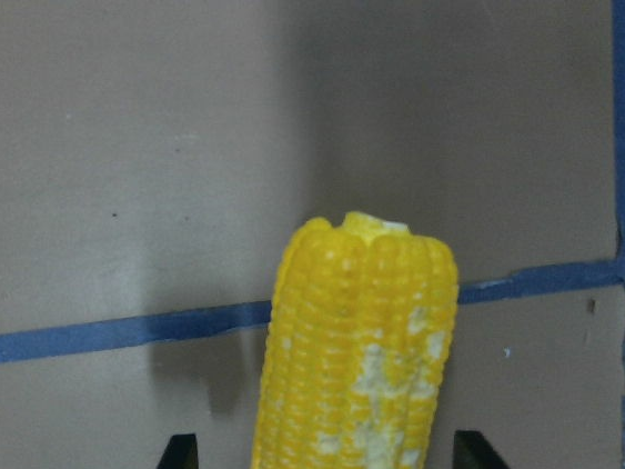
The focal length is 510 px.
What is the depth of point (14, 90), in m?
0.16
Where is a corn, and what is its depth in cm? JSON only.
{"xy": [364, 299], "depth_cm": 12.9}
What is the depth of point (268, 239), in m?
0.17
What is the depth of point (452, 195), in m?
0.17
